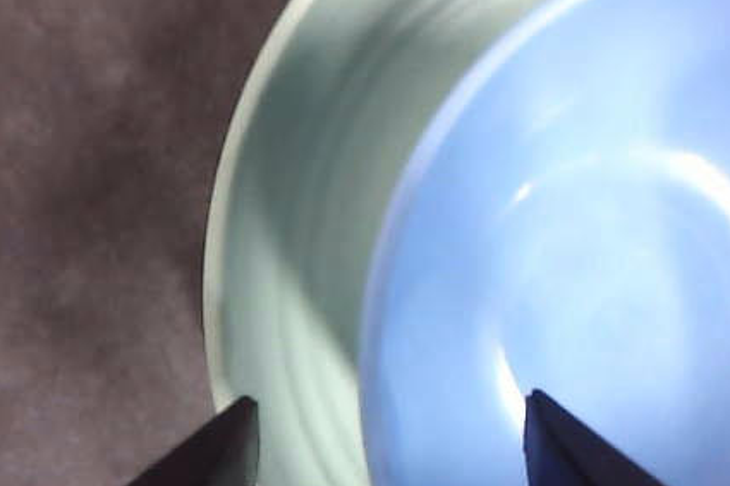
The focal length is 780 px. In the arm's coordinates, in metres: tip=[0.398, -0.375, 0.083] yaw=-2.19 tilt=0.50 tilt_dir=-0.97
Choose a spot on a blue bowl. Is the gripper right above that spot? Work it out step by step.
Blue bowl: pixel (658, 280)
Where the gripper would land: (400, 416)
Error right in the image ≈ 0.070 m
Error up in the image ≈ 0.024 m
Image right, in the arm's axes = (cos(yaw), sin(yaw)) = (cos(-2.19), sin(-2.19)) = (-0.580, -0.814)
Image up, in the arm's axes = (-sin(yaw), cos(yaw)) = (0.814, -0.580)
Move = error right × image right + error up × image up = 0.070 × (-0.580, -0.814) + 0.024 × (0.814, -0.580) = (-0.021, -0.071) m
New position = tip + move = (0.398, -0.375) + (-0.021, -0.071) = (0.377, -0.446) m
Distance to move = √((-0.021)² + (-0.071)²) = 0.074 m
Lined up (within 0.02 m)? 0.074 ≥ 0.02, so no
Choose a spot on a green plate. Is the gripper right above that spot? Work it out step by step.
Green plate: pixel (303, 244)
Where the gripper would land: (400, 416)
Error right in the image ≈ -0.013 m
Error up in the image ≈ 0.031 m
Image right, in the arm's axes = (cos(yaw), sin(yaw)) = (cos(-2.19), sin(-2.19)) = (-0.580, -0.814)
Image up, in the arm's axes = (-sin(yaw), cos(yaw)) = (0.814, -0.580)
Move = error right × image right + error up × image up = -0.013 × (-0.580, -0.814) + 0.031 × (0.814, -0.580) = (0.033, -0.007) m
New position = tip + move = (0.398, -0.375) + (0.033, -0.007) = (0.431, -0.382) m
Distance to move = √(0.033² + (-0.007)²) = 0.034 m
Lined up (within 0.02 m)? 0.034 ≥ 0.02, so no
